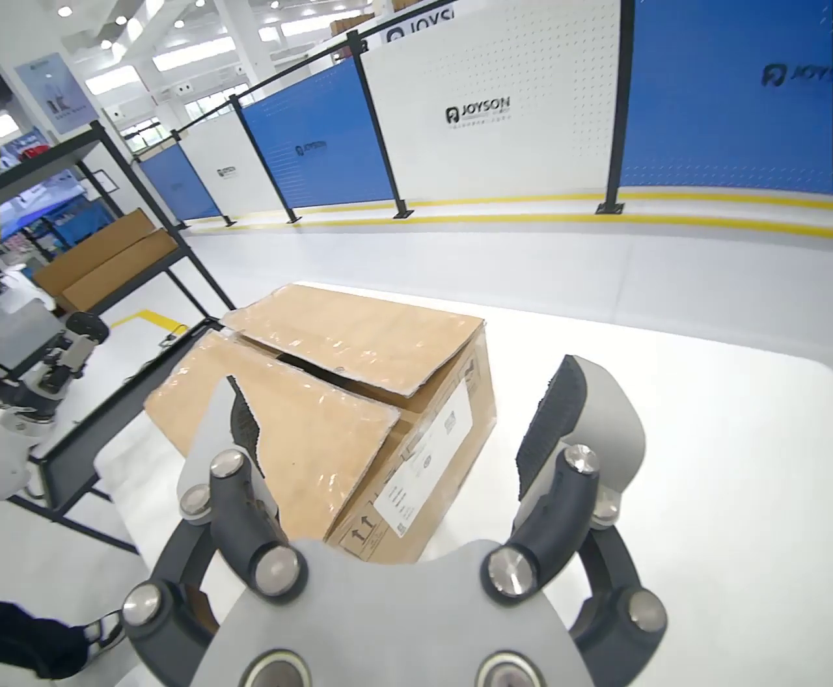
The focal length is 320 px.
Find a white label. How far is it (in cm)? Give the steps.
Location: (403, 497)
Edge pixels: (387, 521), (467, 394)
Size in the image = √((467 - 387)² + (521 - 394)²) = 150 px
Physical size ≈ 12.5 cm
Depth = focal length × physical size / size in the image = 320 × 12.5 / 150 = 26.7 cm
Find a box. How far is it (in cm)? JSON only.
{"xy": [334, 442], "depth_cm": 23.1}
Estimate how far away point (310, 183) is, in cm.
289.6
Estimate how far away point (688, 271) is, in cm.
133.3
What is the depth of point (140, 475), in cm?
49.4
